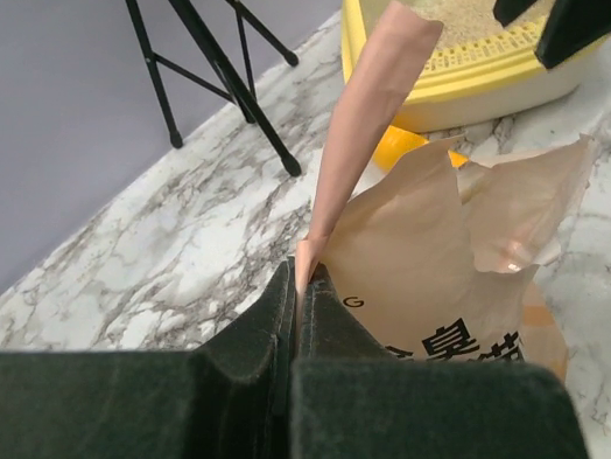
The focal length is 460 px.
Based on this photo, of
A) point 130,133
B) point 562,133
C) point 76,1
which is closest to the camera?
point 562,133

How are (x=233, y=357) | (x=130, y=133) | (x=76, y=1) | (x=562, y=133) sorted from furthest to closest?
(x=130, y=133), (x=76, y=1), (x=562, y=133), (x=233, y=357)

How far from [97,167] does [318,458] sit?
0.726 meters

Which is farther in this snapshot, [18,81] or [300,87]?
[300,87]

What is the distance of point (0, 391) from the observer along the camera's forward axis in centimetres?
3.4

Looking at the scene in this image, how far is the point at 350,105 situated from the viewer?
11.7 centimetres

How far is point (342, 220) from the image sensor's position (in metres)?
0.146

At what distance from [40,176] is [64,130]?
0.074 meters

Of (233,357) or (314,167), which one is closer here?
(233,357)

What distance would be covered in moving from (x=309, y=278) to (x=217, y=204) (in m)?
0.496

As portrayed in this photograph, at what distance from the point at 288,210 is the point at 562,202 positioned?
355mm

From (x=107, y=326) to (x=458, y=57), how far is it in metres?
0.498

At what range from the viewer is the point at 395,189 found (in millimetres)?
150

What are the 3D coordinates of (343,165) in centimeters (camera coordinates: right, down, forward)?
(1.0, -1.7, 12.3)

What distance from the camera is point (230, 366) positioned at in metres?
0.071

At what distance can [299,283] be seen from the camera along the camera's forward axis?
0.123 m

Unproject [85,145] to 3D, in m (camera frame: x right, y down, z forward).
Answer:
(-0.311, -0.120, 0.654)

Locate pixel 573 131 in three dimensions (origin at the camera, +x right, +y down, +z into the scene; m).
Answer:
(0.274, -0.100, 0.450)

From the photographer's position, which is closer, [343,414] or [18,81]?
[343,414]

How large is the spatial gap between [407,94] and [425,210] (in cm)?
4.9

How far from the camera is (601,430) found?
31.1 cm

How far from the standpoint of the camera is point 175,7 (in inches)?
19.40

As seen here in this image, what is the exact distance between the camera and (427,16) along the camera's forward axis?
649 millimetres
